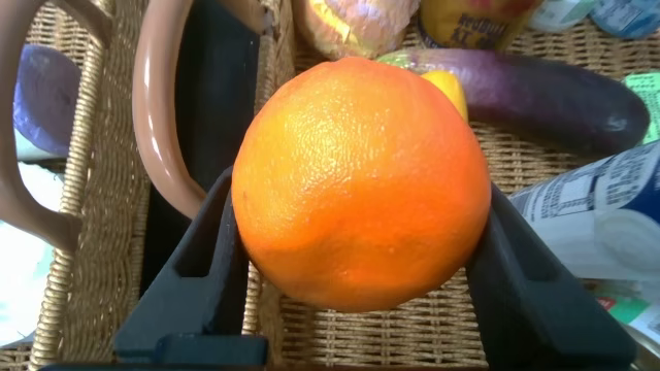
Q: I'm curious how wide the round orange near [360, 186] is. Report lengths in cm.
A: Close to 6.7 centimeters.
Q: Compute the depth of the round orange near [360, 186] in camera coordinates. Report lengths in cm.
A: Around 7.5 centimeters.
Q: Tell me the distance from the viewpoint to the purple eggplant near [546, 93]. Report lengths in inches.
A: I'd estimate 7.3 inches.
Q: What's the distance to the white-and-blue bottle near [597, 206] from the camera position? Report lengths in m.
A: 0.122 meters from the camera.
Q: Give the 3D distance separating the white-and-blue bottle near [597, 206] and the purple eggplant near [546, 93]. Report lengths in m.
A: My estimate is 0.091 meters.
